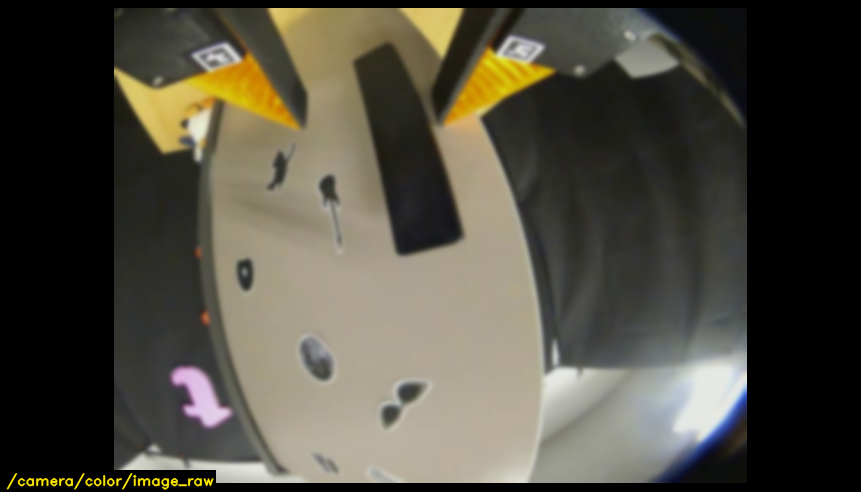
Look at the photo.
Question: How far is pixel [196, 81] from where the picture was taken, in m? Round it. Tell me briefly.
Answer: Roughly 0.06 m.

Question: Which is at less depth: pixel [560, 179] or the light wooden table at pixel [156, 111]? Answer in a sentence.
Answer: Pretty sure it's the light wooden table at pixel [156, 111].

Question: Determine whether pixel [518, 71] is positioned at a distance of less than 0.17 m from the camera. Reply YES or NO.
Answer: YES

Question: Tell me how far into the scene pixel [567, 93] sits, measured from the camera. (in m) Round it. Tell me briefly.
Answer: Approximately 0.95 m.

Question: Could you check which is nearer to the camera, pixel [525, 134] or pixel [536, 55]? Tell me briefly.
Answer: Closer: pixel [536, 55]

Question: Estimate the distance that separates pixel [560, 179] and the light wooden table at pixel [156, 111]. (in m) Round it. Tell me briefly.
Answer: Roughly 1.43 m in a straight line.

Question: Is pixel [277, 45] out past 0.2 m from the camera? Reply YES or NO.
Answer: NO

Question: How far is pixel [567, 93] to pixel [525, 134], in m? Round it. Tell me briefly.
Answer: Somewhere around 0.32 m.

